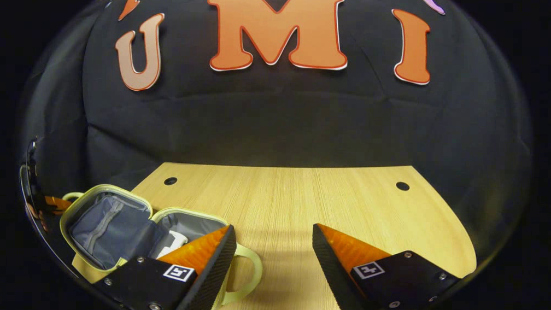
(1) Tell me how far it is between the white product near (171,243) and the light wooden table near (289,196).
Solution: About 345 millimetres apart.
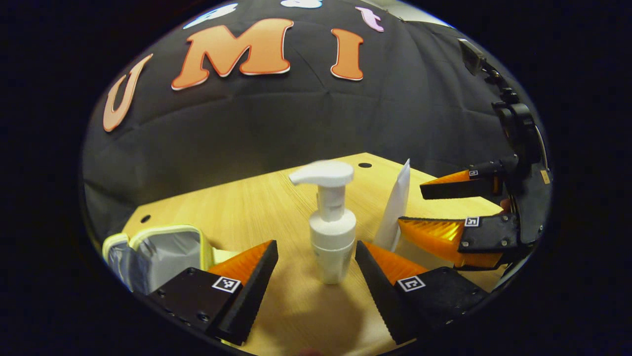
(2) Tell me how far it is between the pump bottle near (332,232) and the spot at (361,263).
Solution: About 50 millimetres apart.
